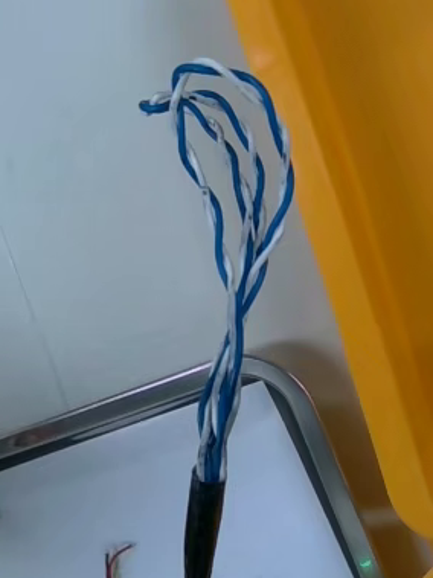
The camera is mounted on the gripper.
**Question:** What's farther from the viewpoint: the point at (342, 263) or the point at (250, 391)?
**Answer:** the point at (250, 391)

**Question:** Estimate how far the point at (250, 391) lies from the point at (342, 263) in the physical scene.
**Answer:** 11.7 centimetres

**Question:** distance the point at (12, 52) and the point at (180, 488)
**Answer:** 28.1 centimetres

